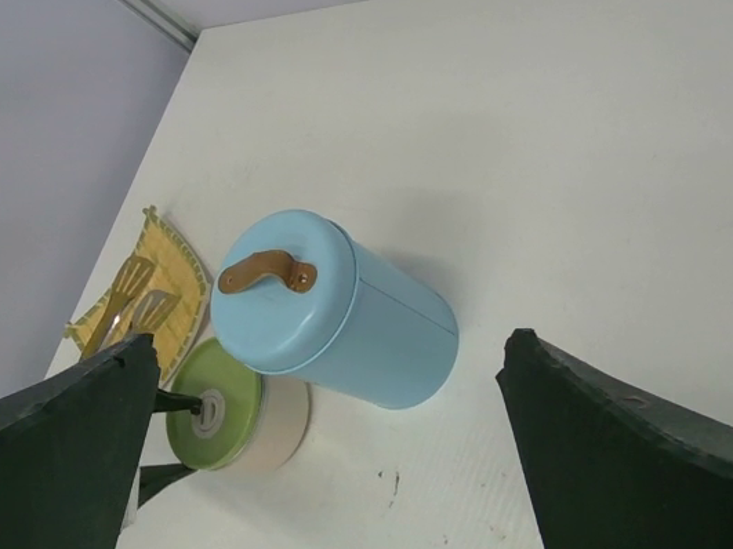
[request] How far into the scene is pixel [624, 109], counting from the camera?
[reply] About 0.456 m.
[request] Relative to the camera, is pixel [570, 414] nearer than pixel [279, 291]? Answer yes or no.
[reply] Yes.
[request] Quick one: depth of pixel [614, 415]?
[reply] About 0.093 m.
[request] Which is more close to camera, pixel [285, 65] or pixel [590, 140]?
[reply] Pixel [590, 140].
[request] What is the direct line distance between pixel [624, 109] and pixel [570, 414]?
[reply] About 0.408 m.
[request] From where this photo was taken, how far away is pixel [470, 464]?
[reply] About 0.429 m.
